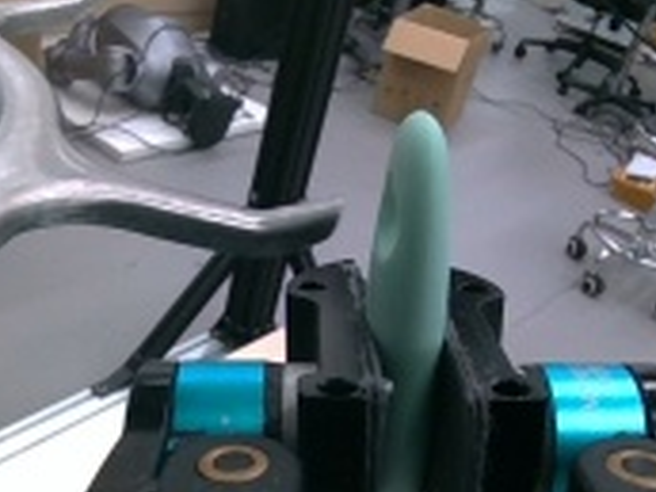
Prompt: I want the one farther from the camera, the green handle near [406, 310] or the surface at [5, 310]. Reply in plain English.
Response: The surface at [5, 310] is further away.

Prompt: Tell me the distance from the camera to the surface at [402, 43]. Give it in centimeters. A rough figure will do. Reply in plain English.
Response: That's 292 centimeters.

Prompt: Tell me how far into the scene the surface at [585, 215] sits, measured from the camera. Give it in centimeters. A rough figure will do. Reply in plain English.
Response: Maybe 281 centimeters.

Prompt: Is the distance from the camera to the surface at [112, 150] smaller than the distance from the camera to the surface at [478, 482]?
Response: No.

